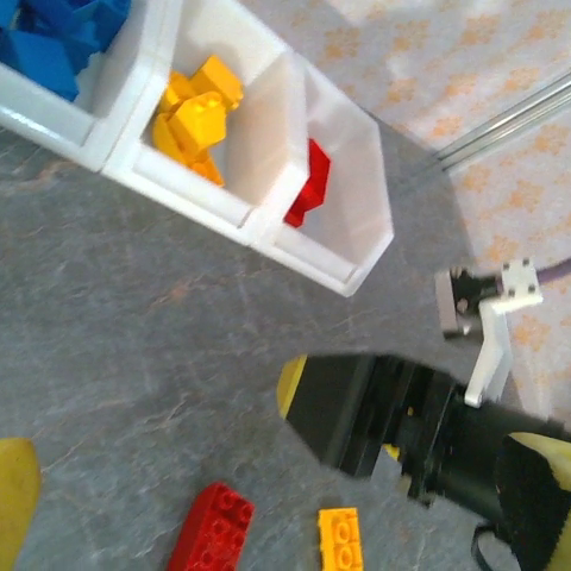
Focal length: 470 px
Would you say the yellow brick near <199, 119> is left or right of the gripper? left
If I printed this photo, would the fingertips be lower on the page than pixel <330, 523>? No.
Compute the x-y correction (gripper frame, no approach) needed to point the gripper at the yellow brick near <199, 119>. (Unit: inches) It's 1.9 in left and 1.4 in up in the gripper's frame.
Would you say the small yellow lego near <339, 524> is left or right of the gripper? right
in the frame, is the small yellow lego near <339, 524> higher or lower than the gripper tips In the frame, the small yellow lego near <339, 524> appears lower than the gripper tips.
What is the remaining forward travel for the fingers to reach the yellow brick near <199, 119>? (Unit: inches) 11.0 in in the pointing direction.
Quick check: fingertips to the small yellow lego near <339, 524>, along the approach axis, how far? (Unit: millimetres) Still 160 mm.
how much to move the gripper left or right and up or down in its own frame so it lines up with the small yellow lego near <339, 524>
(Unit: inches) Move 2.2 in right and 9.0 in down.
